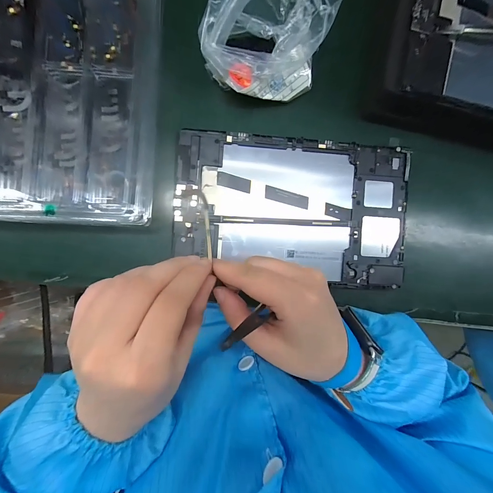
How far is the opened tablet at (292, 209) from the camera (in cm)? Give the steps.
Opposite edges: (173, 199), (405, 220)
True span: about 24.0 cm
Span in the image = sqrt((405 - 173)^2 + (220 - 199)^2) = 233 px
Focal length: about 260 px
Distance = focal length * true span / span in the image = 260 * 24.0 / 233 = 26.8 cm
